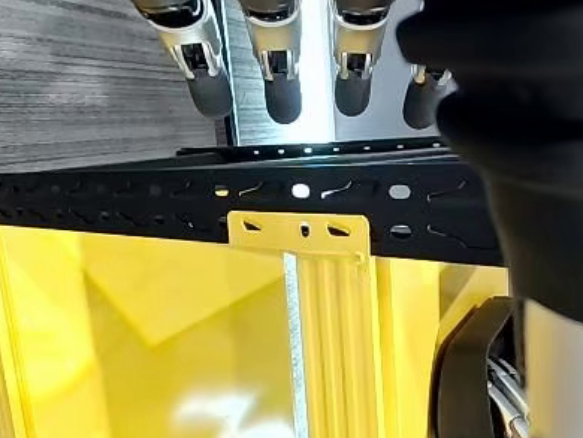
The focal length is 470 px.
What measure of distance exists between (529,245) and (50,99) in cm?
64.9

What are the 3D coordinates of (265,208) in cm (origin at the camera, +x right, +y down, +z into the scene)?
(-1.1, -0.5, 20.9)

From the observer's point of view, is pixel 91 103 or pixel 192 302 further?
pixel 91 103

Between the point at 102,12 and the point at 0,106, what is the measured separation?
0.663 ft

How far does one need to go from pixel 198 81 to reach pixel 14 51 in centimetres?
52.6

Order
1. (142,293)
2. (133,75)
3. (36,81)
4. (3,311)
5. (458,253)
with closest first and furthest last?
(458,253) → (3,311) → (142,293) → (36,81) → (133,75)

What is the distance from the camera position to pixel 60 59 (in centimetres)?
60.9

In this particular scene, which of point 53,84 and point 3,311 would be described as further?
point 53,84

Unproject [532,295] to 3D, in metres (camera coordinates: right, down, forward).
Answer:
(0.034, 0.011, 0.064)

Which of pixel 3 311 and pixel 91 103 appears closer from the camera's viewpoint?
pixel 3 311

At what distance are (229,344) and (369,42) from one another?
48.1 cm

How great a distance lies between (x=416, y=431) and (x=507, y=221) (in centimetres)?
18.3

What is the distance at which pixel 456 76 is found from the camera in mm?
60

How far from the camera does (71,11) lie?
0.621 metres

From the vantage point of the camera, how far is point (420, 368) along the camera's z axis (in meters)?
0.223

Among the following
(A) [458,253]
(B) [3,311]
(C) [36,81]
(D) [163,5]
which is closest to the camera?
(D) [163,5]

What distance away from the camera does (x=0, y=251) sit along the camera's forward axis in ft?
1.243

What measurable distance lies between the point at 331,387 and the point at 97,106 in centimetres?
57.9

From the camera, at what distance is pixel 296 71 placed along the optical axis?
0.570ft

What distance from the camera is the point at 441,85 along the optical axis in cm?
14.3

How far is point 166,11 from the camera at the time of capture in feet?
0.369

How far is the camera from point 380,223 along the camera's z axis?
17.8 centimetres

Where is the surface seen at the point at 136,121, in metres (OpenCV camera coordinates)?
(-0.228, -0.144, 0.704)
